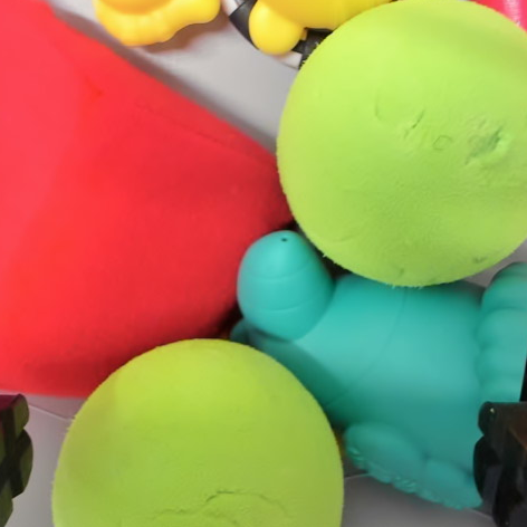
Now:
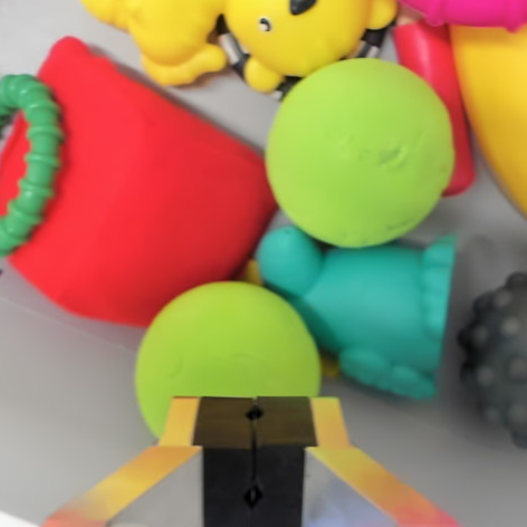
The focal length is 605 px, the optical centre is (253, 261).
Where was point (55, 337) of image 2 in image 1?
out of view
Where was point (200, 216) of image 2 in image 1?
[177, 237]
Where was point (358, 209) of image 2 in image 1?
[426, 231]
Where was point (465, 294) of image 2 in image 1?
out of view
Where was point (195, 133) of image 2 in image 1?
[170, 111]
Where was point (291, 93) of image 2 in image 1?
[317, 51]
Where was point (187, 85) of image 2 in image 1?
[162, 45]
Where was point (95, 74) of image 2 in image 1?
[17, 19]
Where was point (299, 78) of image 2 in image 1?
[329, 31]
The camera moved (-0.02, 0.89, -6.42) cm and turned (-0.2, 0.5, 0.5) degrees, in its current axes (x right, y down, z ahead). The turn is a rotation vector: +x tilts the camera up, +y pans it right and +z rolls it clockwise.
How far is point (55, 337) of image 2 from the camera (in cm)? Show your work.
Same point in image 1: out of view, so can't triangulate
Depth by eye ≈ 20.8 cm
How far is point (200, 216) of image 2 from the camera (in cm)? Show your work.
Same point in image 1: (177, 237)
Lens distortion: small
With the camera's turn undone = (177, 237) rotated by (0.2, -0.5, -0.5) degrees = (171, 236)
Parallax in x = 171 - 200 = -29 px
Pixels from centre = 171 - 253 = -82 px
Depth = (focal length · move right - pixels from centre · move ahead) / parallax = (605 · (-0.02) - (-82) · (-6.42)) / (-29) = (-12.1 - 526.44) / (-29) = -538.54 / (-29) = 18.6 cm
